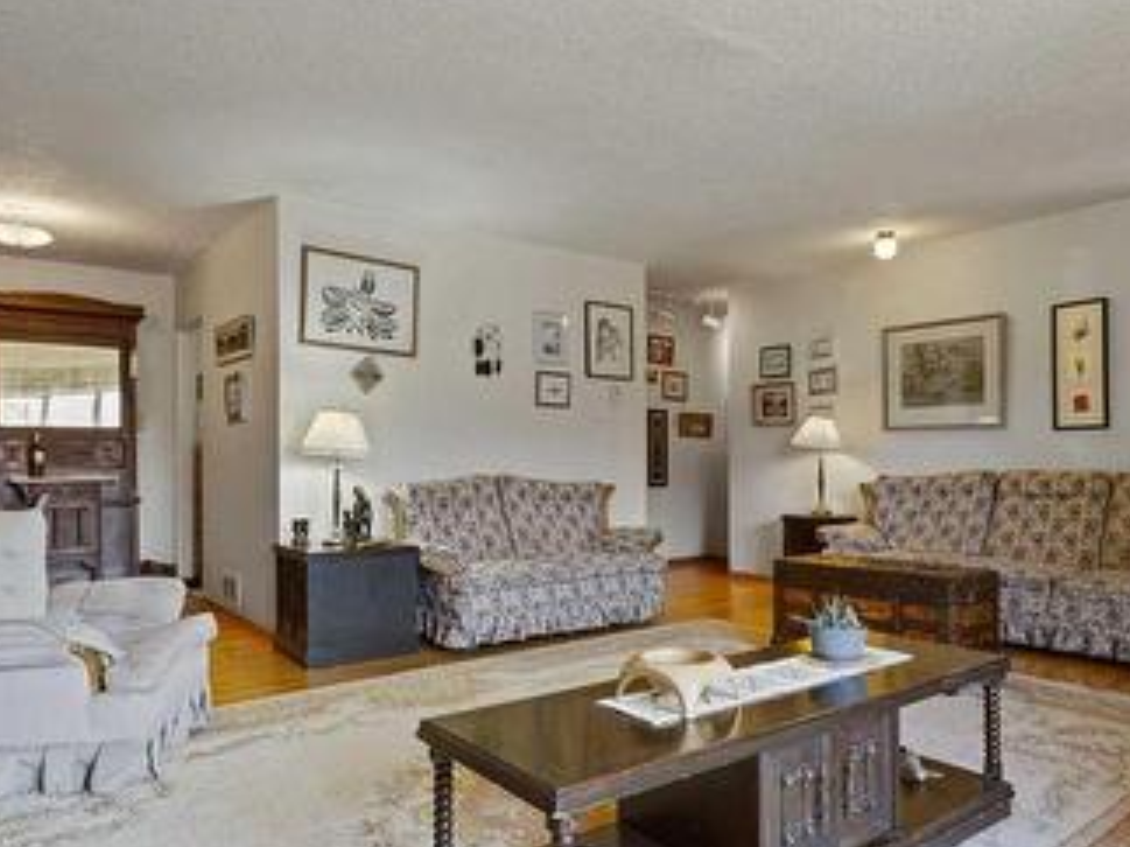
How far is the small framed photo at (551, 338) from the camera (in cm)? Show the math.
Endpoints: (551, 310), (549, 367)
True size ≈ 40.9 cm
Apparent size = sqrt((551 - 549)^2 + (367 - 310)^2) = 57 px
Focal length ≈ 850 px
Distance from the camera = focal length * true size / apparent size = 850 * 40.9 / 57 = 609.9 cm
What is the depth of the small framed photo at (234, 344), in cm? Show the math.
Endpoints: (234, 317), (234, 364)
True size ≈ 29.7 cm
Apparent size = 364 - 317 = 47 px
Distance from the camera = focal length * true size / apparent size = 850 * 29.7 / 47 = 537.1 cm
